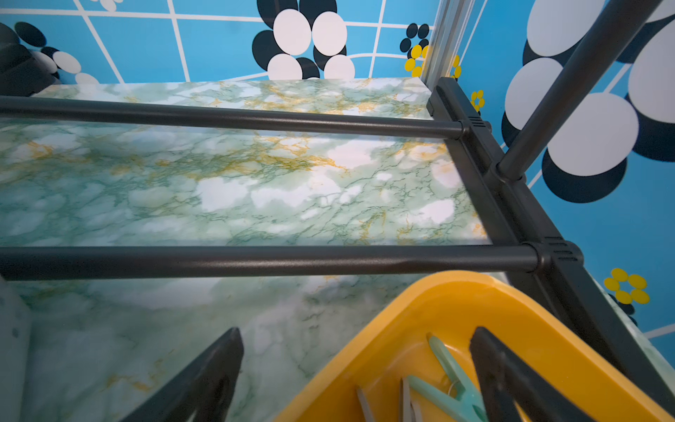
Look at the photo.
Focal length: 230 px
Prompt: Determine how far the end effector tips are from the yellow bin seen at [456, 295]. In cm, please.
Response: Approximately 6.6 cm

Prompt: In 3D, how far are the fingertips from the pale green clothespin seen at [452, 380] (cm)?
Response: Approximately 9.1 cm

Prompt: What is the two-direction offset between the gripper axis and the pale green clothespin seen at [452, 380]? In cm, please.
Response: 5.8 cm to the right, 6.7 cm down

